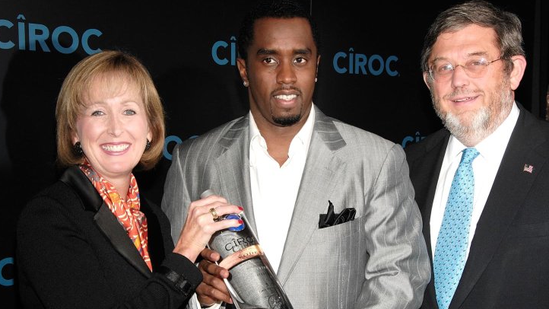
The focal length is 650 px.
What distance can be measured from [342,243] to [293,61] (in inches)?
29.2

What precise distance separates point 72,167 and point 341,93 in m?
3.15

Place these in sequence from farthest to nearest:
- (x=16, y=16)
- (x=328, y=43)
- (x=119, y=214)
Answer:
(x=328, y=43) > (x=16, y=16) > (x=119, y=214)

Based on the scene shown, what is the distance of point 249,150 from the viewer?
2.65 meters

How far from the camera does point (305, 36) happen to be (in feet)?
8.54

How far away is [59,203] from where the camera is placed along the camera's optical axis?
207 centimetres

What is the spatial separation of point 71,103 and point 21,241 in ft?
1.70

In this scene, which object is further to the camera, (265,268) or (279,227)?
(279,227)

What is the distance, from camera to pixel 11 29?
3.57 metres

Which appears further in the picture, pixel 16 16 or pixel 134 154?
pixel 16 16

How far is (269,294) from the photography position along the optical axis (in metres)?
1.86

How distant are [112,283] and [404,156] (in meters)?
1.20

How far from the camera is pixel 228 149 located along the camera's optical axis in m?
2.65

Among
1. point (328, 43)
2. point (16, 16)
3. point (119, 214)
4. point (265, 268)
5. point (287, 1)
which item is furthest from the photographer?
point (328, 43)

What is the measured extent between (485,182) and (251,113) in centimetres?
101

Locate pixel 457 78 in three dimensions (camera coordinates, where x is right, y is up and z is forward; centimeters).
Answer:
(77, 32, 274)

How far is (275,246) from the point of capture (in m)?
2.48

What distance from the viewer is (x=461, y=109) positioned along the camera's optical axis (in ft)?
8.93

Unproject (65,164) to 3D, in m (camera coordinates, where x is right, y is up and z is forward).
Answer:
(-0.75, -0.03, 2.36)

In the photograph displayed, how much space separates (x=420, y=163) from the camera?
2.96 m

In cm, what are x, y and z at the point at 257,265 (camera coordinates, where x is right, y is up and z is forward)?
(-5, -32, 187)

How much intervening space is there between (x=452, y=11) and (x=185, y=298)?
5.54 feet

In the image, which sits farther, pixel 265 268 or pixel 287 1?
pixel 287 1
